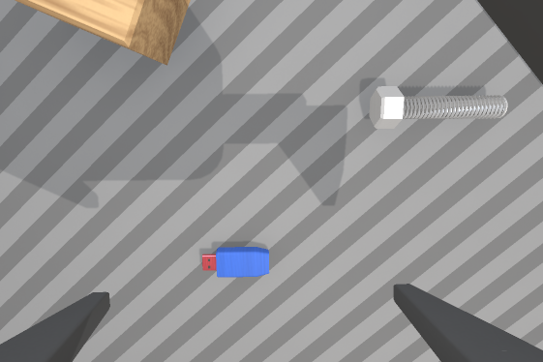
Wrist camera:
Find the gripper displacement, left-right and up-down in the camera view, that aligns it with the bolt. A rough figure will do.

It needs 6 cm right and 7 cm up.

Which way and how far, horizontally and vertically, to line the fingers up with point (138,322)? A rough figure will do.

That's 6 cm left and 4 cm down.

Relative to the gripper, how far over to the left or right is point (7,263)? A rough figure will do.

Estimate: 12 cm left.

